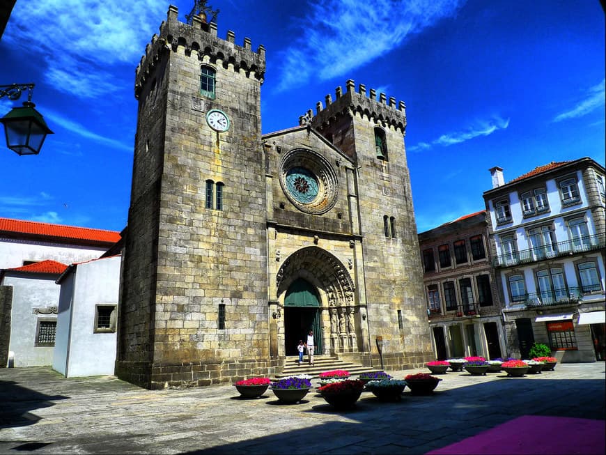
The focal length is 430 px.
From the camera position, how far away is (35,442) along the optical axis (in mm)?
8312

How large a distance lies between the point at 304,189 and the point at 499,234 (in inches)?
614

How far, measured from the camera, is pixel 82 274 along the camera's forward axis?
22125 millimetres

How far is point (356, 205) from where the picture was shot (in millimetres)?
25875

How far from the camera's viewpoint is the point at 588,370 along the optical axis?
3.84m

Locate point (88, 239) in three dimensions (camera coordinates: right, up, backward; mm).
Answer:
(-19136, -1058, -38406)

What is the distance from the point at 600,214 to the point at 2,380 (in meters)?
24.0

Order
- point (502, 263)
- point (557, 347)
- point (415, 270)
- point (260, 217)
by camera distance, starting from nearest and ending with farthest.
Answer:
1. point (502, 263)
2. point (557, 347)
3. point (260, 217)
4. point (415, 270)

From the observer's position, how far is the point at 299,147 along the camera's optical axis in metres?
24.9

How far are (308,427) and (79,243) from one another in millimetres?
35139

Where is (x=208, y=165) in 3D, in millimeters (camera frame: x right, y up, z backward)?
(-4508, 2961, -20531)

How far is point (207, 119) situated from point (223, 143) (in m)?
1.36

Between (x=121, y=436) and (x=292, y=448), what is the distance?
151 inches

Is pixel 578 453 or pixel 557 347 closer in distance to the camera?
pixel 578 453

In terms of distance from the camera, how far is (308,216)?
23.9 metres

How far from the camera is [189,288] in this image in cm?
1836

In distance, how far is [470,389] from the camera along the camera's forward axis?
13828 millimetres

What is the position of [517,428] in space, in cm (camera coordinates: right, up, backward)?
(265, -248, -531)

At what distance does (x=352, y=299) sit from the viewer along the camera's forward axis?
2411 cm

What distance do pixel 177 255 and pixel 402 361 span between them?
1410 centimetres

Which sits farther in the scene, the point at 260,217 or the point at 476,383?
the point at 260,217

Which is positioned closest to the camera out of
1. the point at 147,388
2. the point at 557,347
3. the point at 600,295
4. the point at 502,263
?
the point at 600,295

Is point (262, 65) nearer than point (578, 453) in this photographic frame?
No
